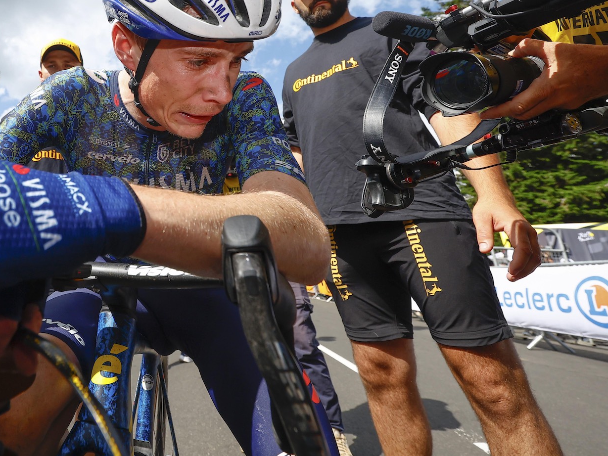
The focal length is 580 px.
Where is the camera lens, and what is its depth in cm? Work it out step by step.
Location: (474, 79)
Endpoints: (421, 86), (541, 71)
Span in the image = sqrt((541 - 421)^2 + (86 - 71)^2) = 121 px
Real span: about 15.5 cm
Distance from the camera = focal length * real span / span in the image = 580 * 15.5 / 121 = 74.3 cm
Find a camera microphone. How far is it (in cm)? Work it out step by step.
Location: (403, 26)
Endpoints: (372, 22), (435, 31)
Span in the image = sqrt((435 - 372)^2 + (31 - 22)^2) = 64 px
Real span: about 8.9 cm
Distance from the camera = focal length * real span / span in the image = 580 * 8.9 / 64 = 80.7 cm
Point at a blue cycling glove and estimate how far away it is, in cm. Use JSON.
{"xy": [5, 227], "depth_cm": 38.0}
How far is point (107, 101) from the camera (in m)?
0.827
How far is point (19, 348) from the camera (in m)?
0.451
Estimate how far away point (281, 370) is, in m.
0.355
